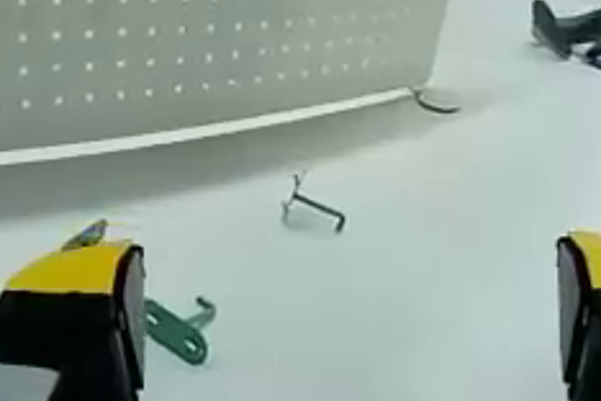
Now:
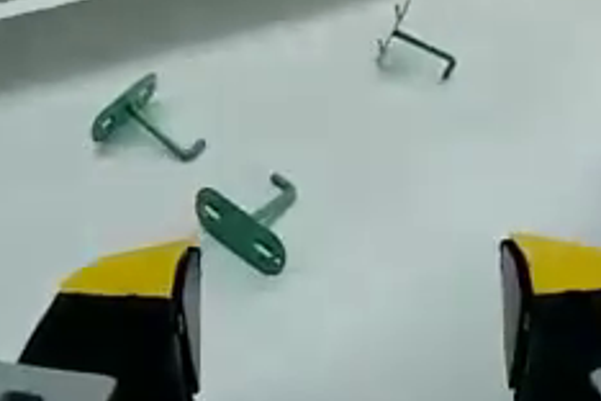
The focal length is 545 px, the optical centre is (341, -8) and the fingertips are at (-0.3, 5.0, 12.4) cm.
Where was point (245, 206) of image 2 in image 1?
[177, 313]
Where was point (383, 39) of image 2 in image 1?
[286, 202]
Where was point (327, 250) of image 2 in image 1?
[244, 357]
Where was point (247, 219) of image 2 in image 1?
[179, 322]
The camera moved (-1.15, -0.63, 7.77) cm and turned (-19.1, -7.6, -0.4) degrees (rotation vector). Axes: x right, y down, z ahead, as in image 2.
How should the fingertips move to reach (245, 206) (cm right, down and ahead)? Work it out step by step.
In image 1: (177, 313)
Lens distortion: too large to triangulate
Estimated depth ~ 21.7 cm
Right of the camera ~ -4.1 cm
Down from the camera ~ 9.1 cm
From the fingertips = (right, down, depth) - fingertips = (-4.1, 9.1, 21.7) - (-0.3, 5.0, 12.4) = (-3.8, 4.1, 9.3) cm
Would the fingertips close on that exact spot? no
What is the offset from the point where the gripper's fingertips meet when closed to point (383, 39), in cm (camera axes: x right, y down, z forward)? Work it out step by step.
In image 1: (286, 202)
Lens distortion: too large to triangulate
Estimated depth ~ 31.4 cm
Right of the camera = (x - centre x) * depth / focal length = (383 - 341) * 31.4 / 545 = 2.4 cm
Down from the camera = (y - centre y) * depth / focal length = (39 - (-8)) * 31.4 / 545 = 2.7 cm
From the fingertips = (right, down, depth) - fingertips = (2.4, 2.7, 31.4) - (-0.3, 5.0, 12.4) = (2.7, -2.3, 19.0) cm
Would the fingertips close on that exact spot? no
